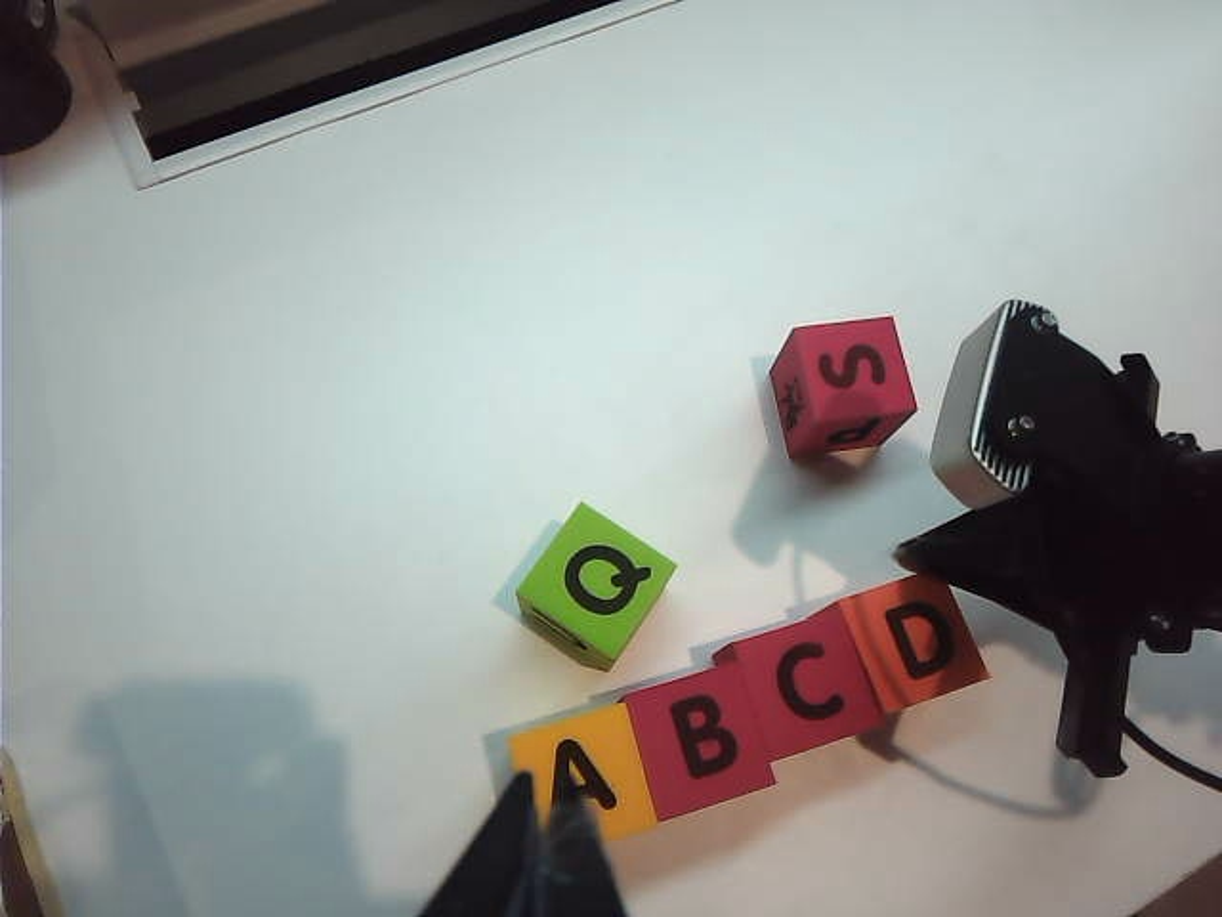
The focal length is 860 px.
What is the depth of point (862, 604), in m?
0.375
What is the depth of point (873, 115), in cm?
52.3
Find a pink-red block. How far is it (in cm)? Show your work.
Pixel: (841, 388)
Opposite edges: (774, 405), (909, 379)
Size in the image = sqrt((909 - 774)^2 + (405 - 379)^2) = 137 px
Physical size ≈ 6.9 cm
Depth = focal length * physical size / size in the image = 860 * 6.9 / 137 = 43.3 cm
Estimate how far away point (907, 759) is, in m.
0.405
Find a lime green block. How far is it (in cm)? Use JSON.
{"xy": [594, 583], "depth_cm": 37.1}
